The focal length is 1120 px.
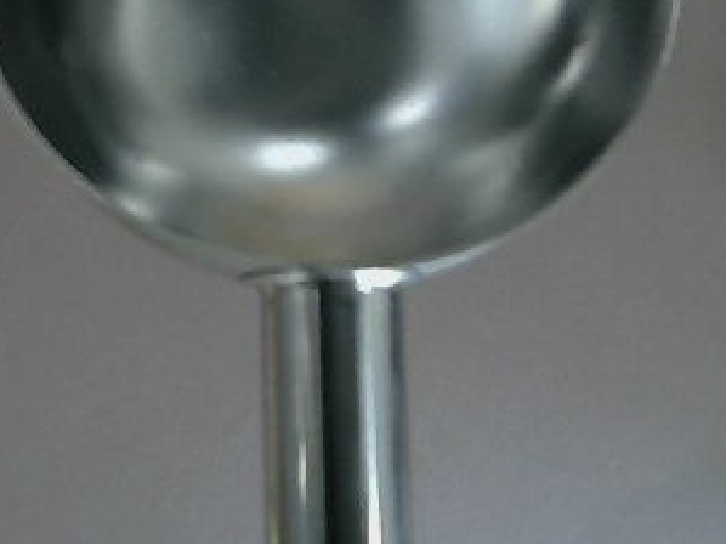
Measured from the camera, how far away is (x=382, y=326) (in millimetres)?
114

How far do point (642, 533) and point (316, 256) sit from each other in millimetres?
372

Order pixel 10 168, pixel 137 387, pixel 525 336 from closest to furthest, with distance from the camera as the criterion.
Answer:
pixel 10 168 → pixel 137 387 → pixel 525 336

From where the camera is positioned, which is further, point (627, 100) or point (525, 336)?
point (525, 336)

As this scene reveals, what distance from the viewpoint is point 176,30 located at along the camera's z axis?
0.12 meters

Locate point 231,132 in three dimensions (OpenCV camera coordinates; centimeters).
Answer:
(-1.4, -1.5, 11.7)

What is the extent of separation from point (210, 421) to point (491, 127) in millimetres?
296

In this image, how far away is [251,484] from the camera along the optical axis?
0.41m

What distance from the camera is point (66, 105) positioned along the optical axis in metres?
0.12

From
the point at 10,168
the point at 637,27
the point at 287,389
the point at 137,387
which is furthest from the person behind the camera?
the point at 137,387

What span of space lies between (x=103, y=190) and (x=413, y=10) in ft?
0.13

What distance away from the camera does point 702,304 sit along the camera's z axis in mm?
439

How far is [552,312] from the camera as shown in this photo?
42.5 cm

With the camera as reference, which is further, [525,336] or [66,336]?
[525,336]

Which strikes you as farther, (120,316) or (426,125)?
(120,316)

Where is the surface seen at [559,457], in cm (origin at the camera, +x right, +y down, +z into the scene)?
(7.3, 6.9, 44.0)

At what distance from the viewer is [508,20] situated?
4.83 inches

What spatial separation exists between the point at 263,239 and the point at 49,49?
0.03m

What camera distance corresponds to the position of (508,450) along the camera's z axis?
435mm

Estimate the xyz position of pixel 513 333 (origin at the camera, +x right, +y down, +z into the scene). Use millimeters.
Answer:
(54, 22, 423)

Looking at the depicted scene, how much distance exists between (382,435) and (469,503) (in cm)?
33.4

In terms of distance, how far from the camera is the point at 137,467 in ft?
1.32

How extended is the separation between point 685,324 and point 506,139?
331mm
